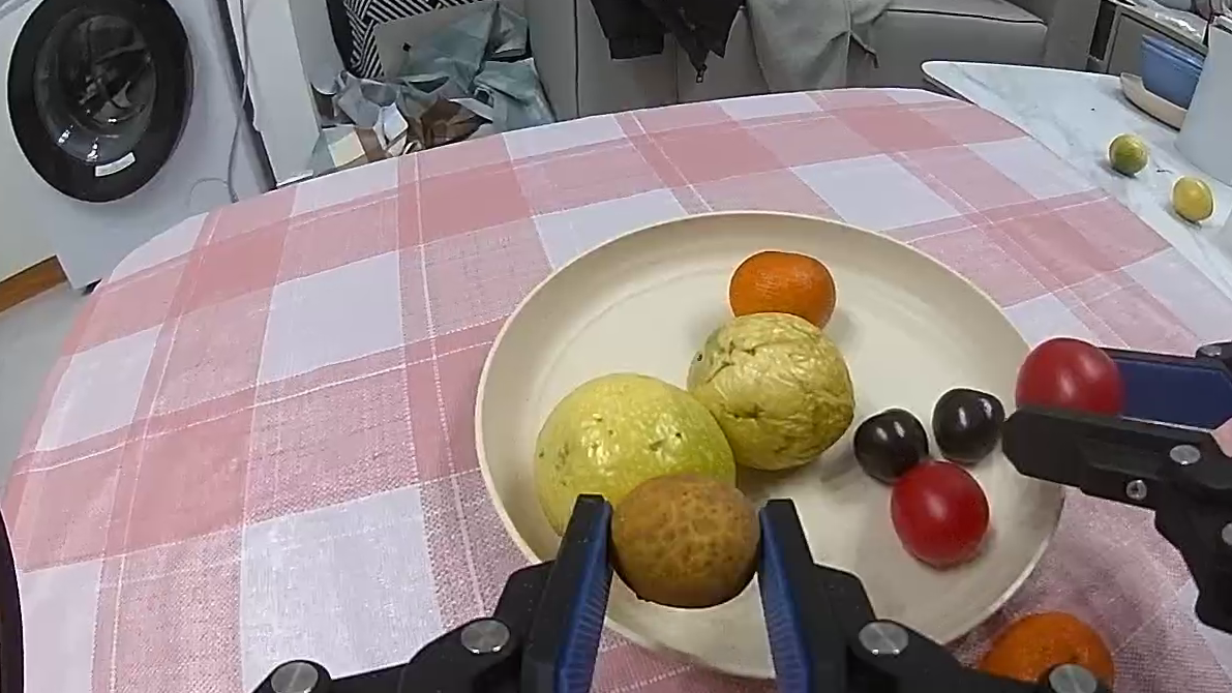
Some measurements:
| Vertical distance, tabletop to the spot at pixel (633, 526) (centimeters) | 7 |
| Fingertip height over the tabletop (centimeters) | 6 |
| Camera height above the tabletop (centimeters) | 17 |
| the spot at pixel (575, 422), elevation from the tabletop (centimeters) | 5 |
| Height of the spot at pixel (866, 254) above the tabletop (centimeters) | 2 |
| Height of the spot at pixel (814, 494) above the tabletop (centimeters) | 0 |
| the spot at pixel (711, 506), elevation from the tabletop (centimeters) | 7 |
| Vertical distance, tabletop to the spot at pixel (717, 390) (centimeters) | 4 |
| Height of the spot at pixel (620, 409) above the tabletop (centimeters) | 5 |
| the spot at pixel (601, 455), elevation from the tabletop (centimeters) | 5 |
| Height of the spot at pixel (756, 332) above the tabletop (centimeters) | 5 |
